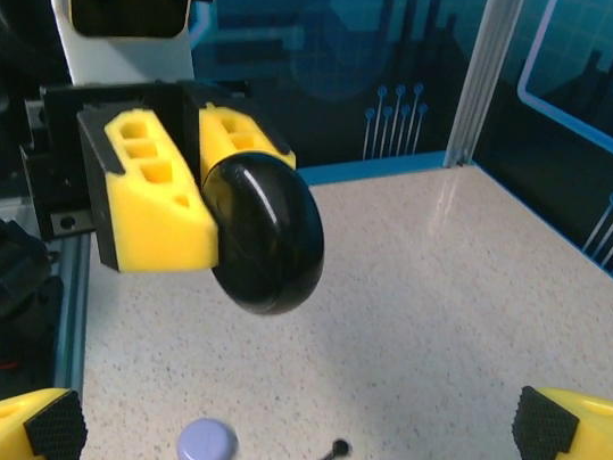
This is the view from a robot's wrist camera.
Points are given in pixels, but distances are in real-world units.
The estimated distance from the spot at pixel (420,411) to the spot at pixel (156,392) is 27.2cm.
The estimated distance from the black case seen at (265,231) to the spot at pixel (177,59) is 11.6cm.
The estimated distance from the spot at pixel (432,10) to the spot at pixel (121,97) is 71.9cm.
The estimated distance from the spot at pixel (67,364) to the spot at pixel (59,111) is 39.1cm.
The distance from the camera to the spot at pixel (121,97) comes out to 17.3cm.
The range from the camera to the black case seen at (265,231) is 11.8cm.
